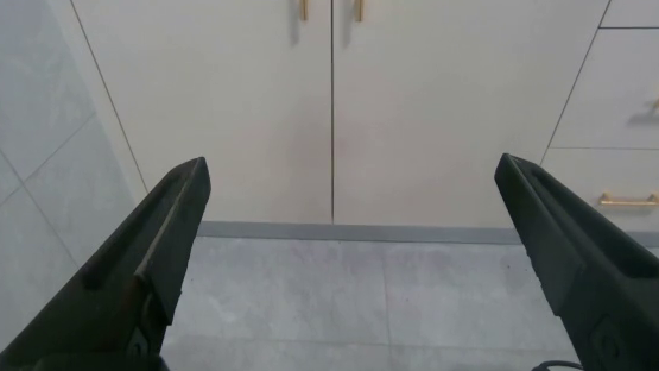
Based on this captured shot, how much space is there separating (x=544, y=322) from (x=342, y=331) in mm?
431

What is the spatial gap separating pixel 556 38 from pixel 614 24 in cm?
8.2

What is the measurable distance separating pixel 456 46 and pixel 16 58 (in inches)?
25.32

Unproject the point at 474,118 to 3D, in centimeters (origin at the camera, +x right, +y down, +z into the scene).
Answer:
(25.8, -11.9, 69.2)

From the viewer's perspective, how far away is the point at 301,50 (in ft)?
2.040

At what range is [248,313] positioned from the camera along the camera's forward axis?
844mm

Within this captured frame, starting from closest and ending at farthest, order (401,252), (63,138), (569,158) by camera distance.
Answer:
1. (63,138)
2. (569,158)
3. (401,252)

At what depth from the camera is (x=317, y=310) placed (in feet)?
2.783

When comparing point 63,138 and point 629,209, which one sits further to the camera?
point 629,209

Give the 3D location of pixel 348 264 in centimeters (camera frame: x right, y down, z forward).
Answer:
(4.5, 19.1, 93.7)

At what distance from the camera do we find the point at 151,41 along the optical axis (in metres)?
0.619

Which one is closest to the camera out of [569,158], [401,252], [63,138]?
[63,138]

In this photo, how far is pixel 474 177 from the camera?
781 mm

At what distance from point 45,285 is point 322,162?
1.664ft

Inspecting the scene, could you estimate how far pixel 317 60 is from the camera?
24.86 inches

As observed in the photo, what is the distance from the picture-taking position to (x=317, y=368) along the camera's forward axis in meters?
0.755

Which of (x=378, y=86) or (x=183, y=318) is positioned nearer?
(x=378, y=86)

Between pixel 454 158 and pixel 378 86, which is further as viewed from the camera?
pixel 454 158

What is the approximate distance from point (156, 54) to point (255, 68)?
0.165 m

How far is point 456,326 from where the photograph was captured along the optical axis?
0.816 meters

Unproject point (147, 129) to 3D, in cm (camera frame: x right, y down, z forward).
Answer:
(-34.4, -10.6, 72.8)

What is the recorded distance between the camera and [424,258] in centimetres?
94.7

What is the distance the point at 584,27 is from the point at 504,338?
59.4 cm
